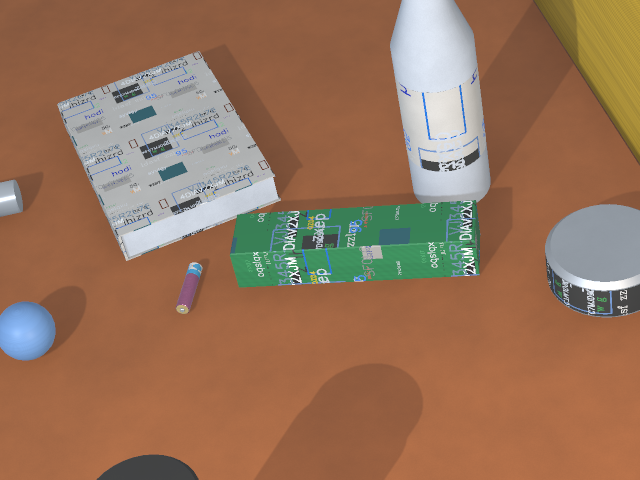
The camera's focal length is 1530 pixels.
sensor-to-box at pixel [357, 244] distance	109.7 centimetres
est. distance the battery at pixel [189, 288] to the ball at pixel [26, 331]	12.4 centimetres
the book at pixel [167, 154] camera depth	122.1 centimetres
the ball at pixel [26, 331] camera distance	108.8 centimetres
